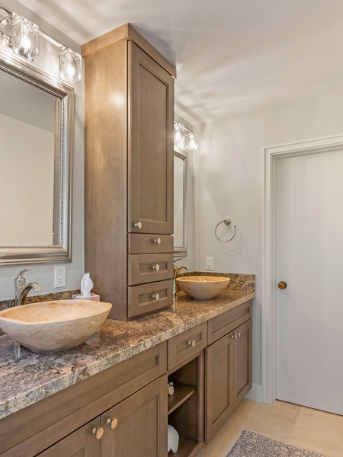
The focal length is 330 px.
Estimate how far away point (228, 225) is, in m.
2.916
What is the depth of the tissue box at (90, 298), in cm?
169.8
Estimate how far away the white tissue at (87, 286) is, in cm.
166.1
